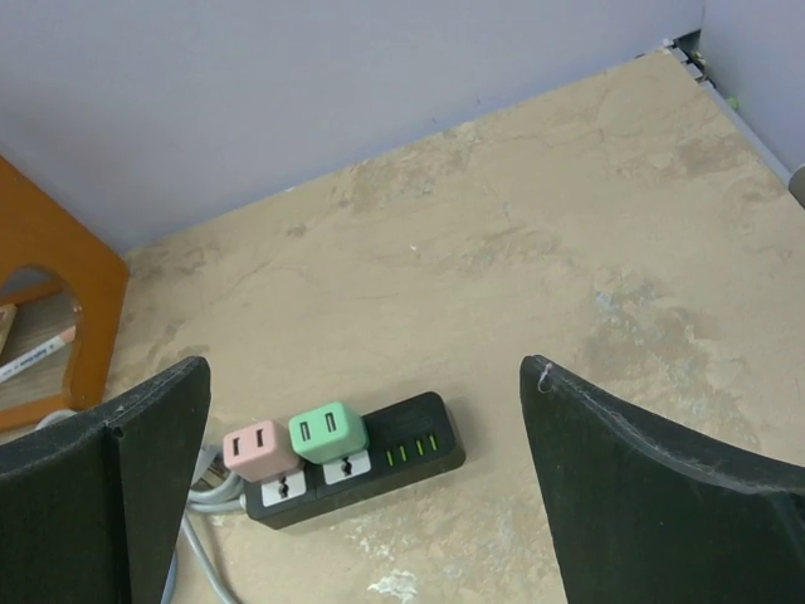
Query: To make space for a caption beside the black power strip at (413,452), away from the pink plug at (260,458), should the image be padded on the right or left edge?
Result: right
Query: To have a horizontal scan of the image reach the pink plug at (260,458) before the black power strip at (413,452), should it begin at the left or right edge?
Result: left
